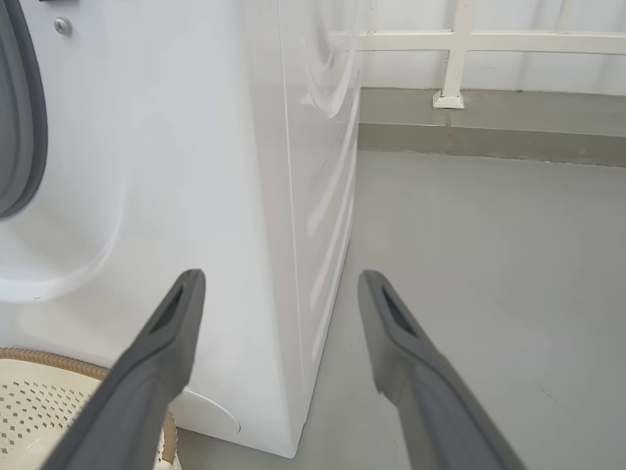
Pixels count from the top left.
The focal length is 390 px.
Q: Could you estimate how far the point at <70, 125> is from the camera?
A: The estimated depth of the point at <70, 125> from the camera is 201 mm.
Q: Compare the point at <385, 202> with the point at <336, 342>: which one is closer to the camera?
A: Between the point at <385, 202> and the point at <336, 342>, the lens is nearest to the point at <336, 342>.
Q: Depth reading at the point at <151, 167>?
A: Looking through the camera, the point at <151, 167> is about 187 mm away.
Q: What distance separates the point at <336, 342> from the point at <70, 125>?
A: The direct distance between the point at <336, 342> and the point at <70, 125> works out to 416 mm.
